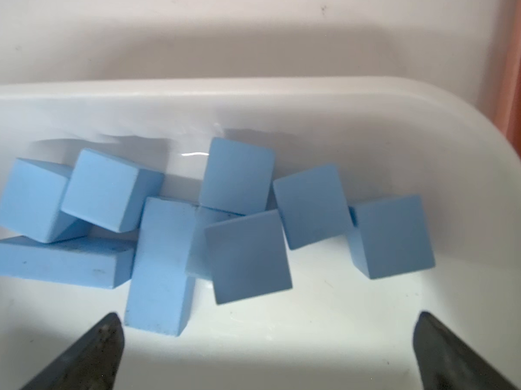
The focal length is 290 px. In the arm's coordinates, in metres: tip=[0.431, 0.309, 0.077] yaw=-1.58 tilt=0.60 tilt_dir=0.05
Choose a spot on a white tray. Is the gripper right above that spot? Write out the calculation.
White tray: pixel (171, 89)
Spot straight below the gripper: (275, 279)
Offset right in the image ≈ -0.038 m
Offset up in the image ≈ 0.077 m
Image right, in the arm's axes = (cos(yaw), sin(yaw)) = (cos(-1.58), sin(-1.58)) = (-0.009, -1.000)
Image up, in the arm's axes = (-sin(yaw), cos(yaw)) = (1.000, -0.009)
Move = offset right · image right + offset up · image up = -0.038 · (-0.009, -1.000) + 0.077 · (1.000, -0.009) = (0.077, 0.037) m
New position = tip + move = (0.431, 0.309) + (0.077, 0.037) = (0.508, 0.346) m
Length of the move = √(0.077² + 0.037²) = 0.085 m
Lined up (within 0.02 m)? 0.085 ≥ 0.02, so no
